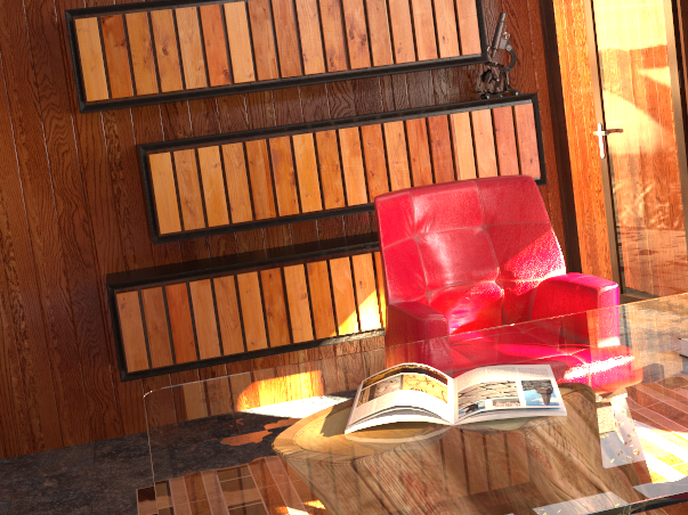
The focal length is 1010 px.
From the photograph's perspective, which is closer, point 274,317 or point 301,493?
point 301,493

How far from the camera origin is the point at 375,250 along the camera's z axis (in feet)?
13.6

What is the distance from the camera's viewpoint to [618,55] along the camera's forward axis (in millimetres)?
5105

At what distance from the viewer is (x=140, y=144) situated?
161 inches

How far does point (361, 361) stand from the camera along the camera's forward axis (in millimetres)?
2495

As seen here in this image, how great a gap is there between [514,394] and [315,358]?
8.11 ft

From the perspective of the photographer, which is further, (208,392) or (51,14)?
(51,14)

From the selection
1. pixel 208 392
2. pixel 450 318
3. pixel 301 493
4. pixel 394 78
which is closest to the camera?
pixel 301 493

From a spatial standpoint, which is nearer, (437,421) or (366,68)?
(437,421)

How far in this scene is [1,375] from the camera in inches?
163

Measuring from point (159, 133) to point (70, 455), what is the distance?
1.35 meters

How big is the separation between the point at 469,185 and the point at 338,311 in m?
0.96

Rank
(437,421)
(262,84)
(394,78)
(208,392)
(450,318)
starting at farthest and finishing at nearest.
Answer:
(394,78)
(262,84)
(450,318)
(208,392)
(437,421)

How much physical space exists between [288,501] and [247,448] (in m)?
0.30

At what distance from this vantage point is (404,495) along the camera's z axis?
64.8 inches

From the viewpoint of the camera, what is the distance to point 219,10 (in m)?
3.85

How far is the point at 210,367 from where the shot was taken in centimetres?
433

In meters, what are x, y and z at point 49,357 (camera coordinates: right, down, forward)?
(-1.21, 0.41, 4.18)

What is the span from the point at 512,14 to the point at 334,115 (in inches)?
36.5

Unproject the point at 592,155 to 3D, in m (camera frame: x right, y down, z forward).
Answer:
(1.44, -0.59, 5.85)

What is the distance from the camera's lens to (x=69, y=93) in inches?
160

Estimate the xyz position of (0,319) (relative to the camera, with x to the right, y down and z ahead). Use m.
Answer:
(-1.40, 0.25, 4.11)

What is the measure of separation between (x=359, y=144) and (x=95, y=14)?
3.74ft
